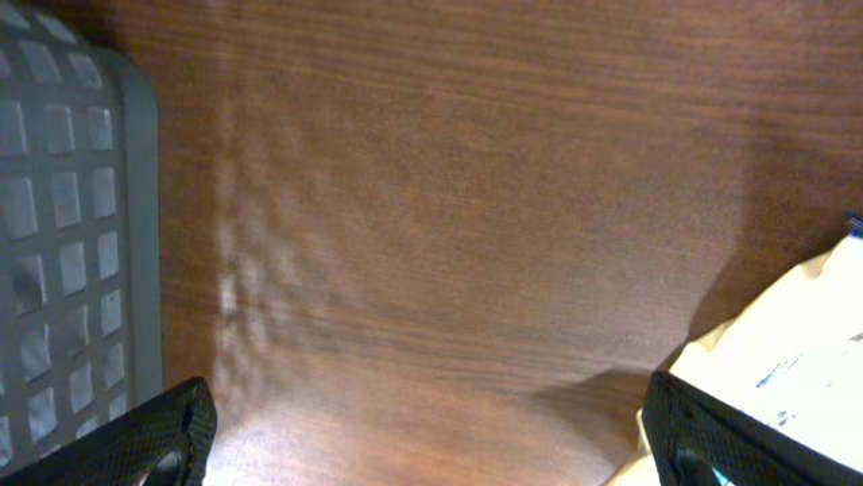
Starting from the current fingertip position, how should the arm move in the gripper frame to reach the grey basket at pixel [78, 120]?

That's 176mm left, 32mm up and 150mm forward.

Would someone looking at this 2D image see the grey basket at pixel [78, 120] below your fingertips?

No.

